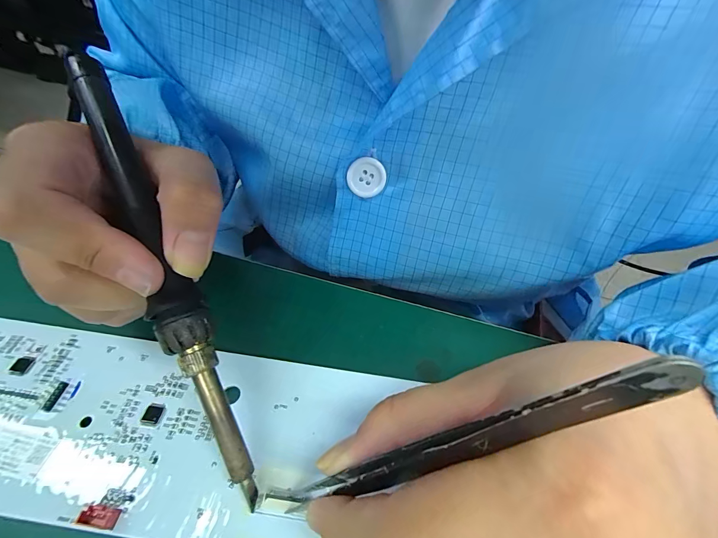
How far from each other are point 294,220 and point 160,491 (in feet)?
0.470

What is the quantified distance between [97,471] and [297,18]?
8.45 inches

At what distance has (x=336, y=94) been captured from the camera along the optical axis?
17.5 cm

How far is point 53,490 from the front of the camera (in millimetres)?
127

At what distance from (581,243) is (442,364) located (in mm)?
84

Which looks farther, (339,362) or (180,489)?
(339,362)

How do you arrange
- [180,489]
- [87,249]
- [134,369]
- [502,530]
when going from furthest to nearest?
[134,369]
[180,489]
[87,249]
[502,530]

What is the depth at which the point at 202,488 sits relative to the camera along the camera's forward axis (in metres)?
0.130

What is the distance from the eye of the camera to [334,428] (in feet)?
0.478

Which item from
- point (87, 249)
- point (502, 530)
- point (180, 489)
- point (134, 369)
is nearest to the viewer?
point (502, 530)

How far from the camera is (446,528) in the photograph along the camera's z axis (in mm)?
70

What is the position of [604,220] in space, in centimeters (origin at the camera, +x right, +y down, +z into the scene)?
(10.3, -2.1, 14.1)

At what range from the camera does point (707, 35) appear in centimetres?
11.2

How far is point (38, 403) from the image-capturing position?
0.474ft

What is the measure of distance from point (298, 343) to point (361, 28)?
15.1 centimetres

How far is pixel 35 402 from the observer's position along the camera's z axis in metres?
0.145

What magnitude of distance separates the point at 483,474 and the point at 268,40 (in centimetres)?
20.1

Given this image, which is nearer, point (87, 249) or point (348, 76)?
point (87, 249)

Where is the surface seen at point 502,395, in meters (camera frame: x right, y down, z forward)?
(0.042, 0.037, 0.097)

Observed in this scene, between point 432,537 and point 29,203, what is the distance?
0.444 ft

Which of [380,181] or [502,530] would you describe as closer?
[502,530]

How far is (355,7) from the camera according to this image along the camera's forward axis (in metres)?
0.147

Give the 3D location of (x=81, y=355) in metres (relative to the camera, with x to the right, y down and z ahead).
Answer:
(-0.132, 0.041, 0.160)
